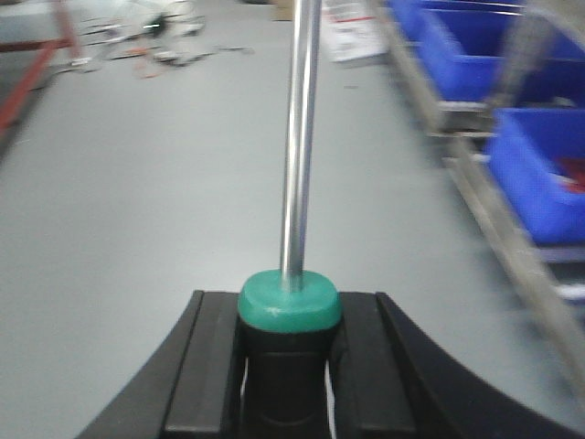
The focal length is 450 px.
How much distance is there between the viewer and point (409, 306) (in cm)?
136.2

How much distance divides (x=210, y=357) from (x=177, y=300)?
4.429 ft

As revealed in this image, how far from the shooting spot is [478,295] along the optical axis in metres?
1.39

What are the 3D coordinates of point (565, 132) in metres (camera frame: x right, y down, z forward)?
(0.746, -0.197, 1.250)

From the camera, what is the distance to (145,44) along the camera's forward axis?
100.81 inches

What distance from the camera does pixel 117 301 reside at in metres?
1.38

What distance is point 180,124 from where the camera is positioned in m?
2.02

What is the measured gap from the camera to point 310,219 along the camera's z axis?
160.0cm

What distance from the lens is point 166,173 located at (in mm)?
1785

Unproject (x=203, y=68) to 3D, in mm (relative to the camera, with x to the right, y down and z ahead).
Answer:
(-465, -710, 2368)

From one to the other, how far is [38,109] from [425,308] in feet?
6.23

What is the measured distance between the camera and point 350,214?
1.62m

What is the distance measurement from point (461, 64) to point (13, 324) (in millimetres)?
1527

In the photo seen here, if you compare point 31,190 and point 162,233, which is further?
point 31,190

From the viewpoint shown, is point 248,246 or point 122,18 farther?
point 122,18

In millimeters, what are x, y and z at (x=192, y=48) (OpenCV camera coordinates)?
(-558, -870, 2531)

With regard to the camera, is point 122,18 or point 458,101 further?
point 122,18

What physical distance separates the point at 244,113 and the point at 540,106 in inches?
46.89

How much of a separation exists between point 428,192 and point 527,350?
2.108ft

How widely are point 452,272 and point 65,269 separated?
1242mm

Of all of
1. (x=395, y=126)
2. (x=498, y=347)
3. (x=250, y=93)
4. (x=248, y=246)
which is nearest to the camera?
(x=498, y=347)

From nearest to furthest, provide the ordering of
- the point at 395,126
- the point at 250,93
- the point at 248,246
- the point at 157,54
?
the point at 248,246
the point at 395,126
the point at 250,93
the point at 157,54

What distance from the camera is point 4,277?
4.737 ft
